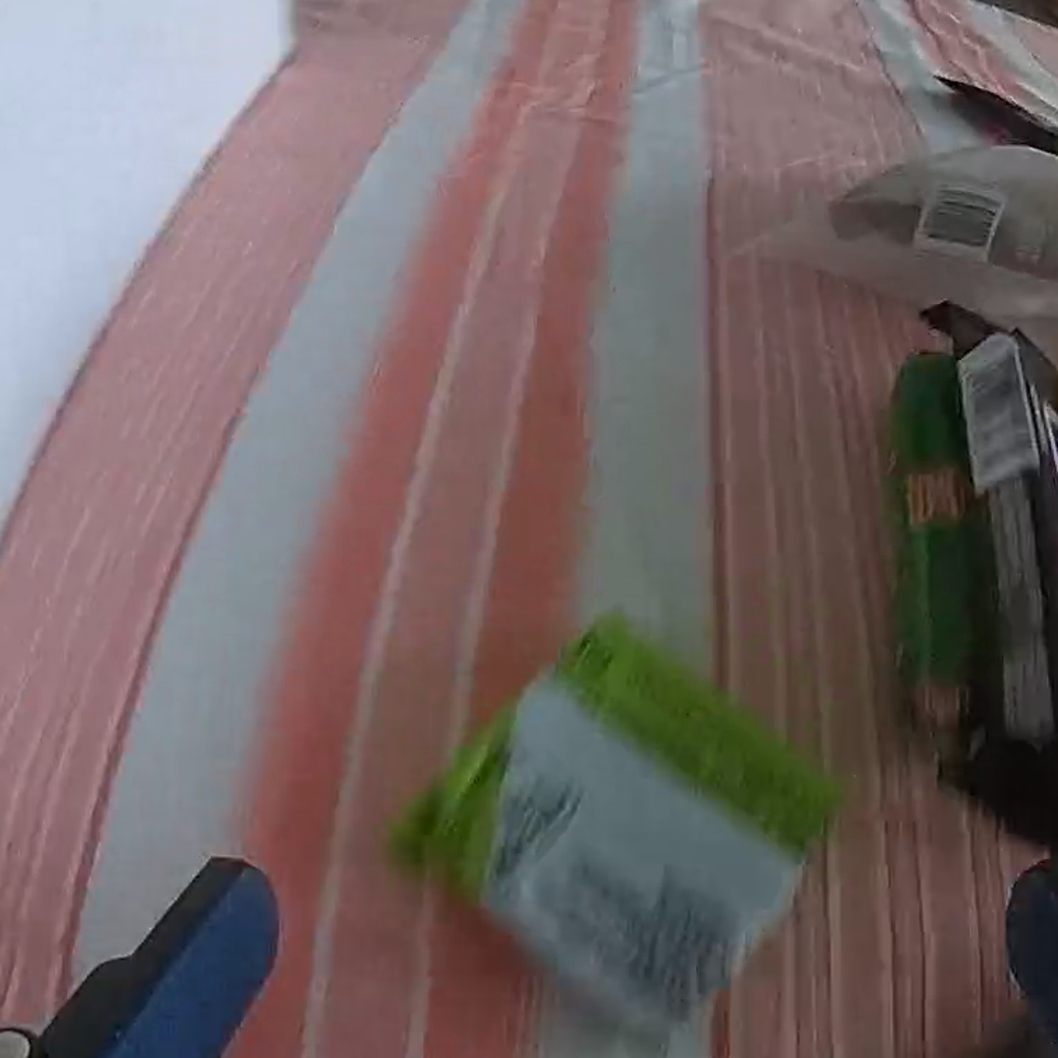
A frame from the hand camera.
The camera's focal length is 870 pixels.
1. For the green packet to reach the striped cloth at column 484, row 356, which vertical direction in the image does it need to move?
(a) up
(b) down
(a)
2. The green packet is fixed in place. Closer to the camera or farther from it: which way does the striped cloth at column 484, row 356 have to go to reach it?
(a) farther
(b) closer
(b)
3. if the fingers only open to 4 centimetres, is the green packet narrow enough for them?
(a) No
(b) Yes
(a)
